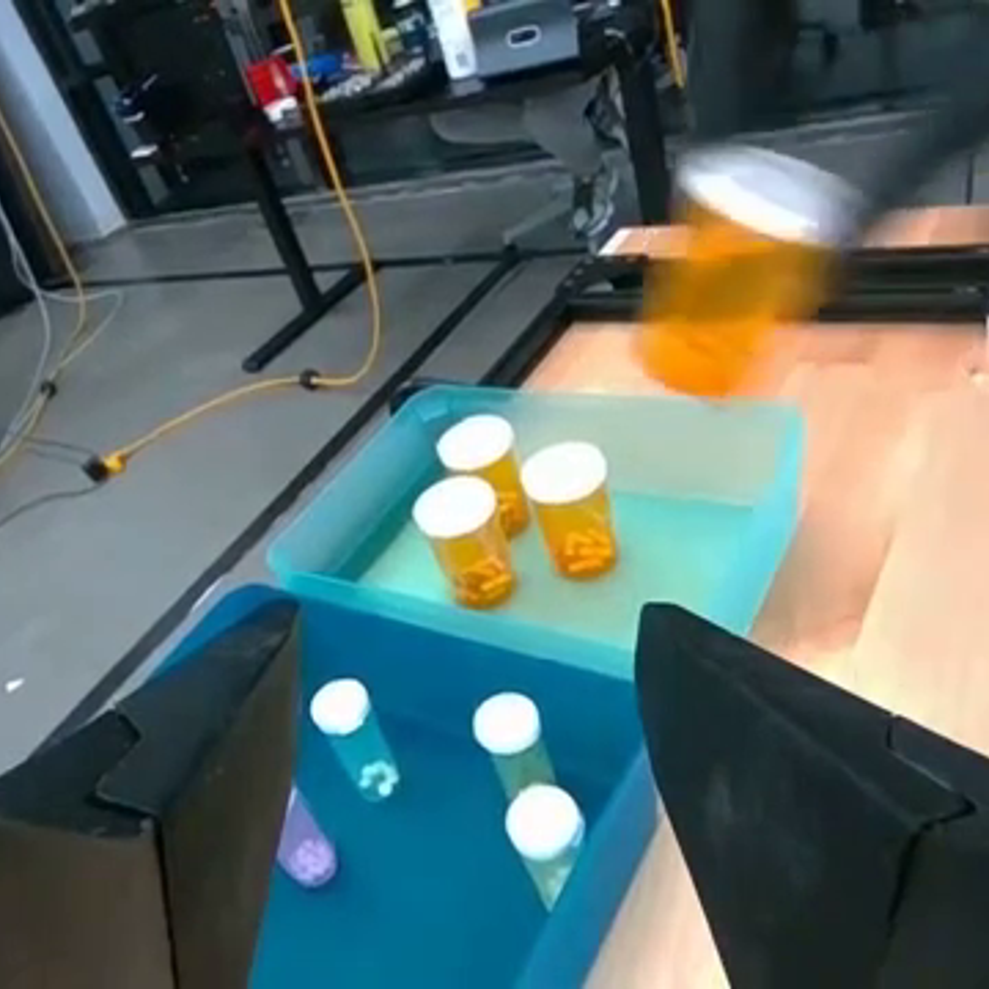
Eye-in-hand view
Query: A pointer held at the pink bottle at (309,853) should indicate the white cap at (548,825). Which way in the image does it aim horizontally, left or right?
Result: right
Query: Which direction, left or right, is a sideways-moving arm going if it passes over the pink bottle at (309,853) before the white cap at (548,825)?
Result: right
